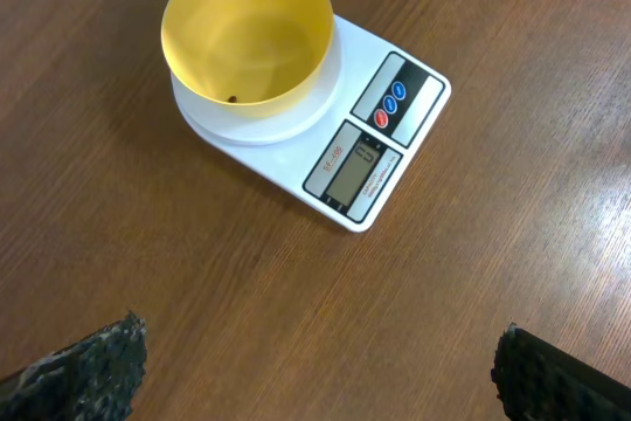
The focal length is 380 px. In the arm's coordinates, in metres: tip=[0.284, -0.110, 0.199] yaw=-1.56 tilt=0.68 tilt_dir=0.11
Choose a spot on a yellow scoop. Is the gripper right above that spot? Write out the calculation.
Yellow scoop: pixel (244, 46)
Where the gripper would land: (345, 311)
Error right in the image ≈ -0.079 m
Error up in the image ≈ 0.208 m
Image right, in the arm's axes = (cos(yaw), sin(yaw)) = (cos(-1.56), sin(-1.56)) = (0.011, -1.000)
Image up, in the arm's axes = (-sin(yaw), cos(yaw)) = (1.000, 0.011)
Move = error right × image right + error up × image up = -0.079 × (0.011, -1.000) + 0.208 × (1.000, 0.011) = (0.207, 0.081) m
Goal = tip + move = (0.284, -0.110) + (0.207, 0.081) = (0.491, -0.029) m
Length of the move = √(0.207² + 0.081²) = 0.222 m
Lined up (within 0.02 m)? 0.222 ≥ 0.02, so no
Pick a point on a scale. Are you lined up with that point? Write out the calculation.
Scale: pixel (332, 150)
Where the gripper would land: (345, 311)
Error right in the image ≈ -0.010 m
Error up in the image ≈ 0.126 m
Image right, in the arm's axes = (cos(yaw), sin(yaw)) = (cos(-1.56), sin(-1.56)) = (0.011, -1.000)
Image up, in the arm's axes = (-sin(yaw), cos(yaw)) = (1.000, 0.011)
Move = error right × image right + error up × image up = -0.010 × (0.011, -1.000) + 0.126 × (1.000, 0.011) = (0.126, 0.011) m
Goal = tip + move = (0.284, -0.110) + (0.126, 0.011) = (0.410, -0.099) m
Length of the move = √(0.126² + 0.011²) = 0.126 m
Lined up (within 0.02 m)? 0.126 ≥ 0.02, so no
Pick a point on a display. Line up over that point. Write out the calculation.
Display: pixel (361, 161)
Where the gripper would land: (345, 311)
Error right in the image ≈ 0.013 m
Error up in the image ≈ 0.117 m
Image right, in the arm's axes = (cos(yaw), sin(yaw)) = (cos(-1.56), sin(-1.56)) = (0.011, -1.000)
Image up, in the arm's axes = (-sin(yaw), cos(yaw)) = (1.000, 0.011)
Move = error right × image right + error up × image up = 0.013 × (0.011, -1.000) + 0.117 × (1.000, 0.011) = (0.117, -0.012) m
Goal = tip + move = (0.284, -0.110) + (0.117, -0.012) = (0.401, -0.122) m
Length of the move = √(0.117² + (-0.012)²) = 0.118 m
Lined up already (within 0.02 m)? 0.118 ≥ 0.02, so no
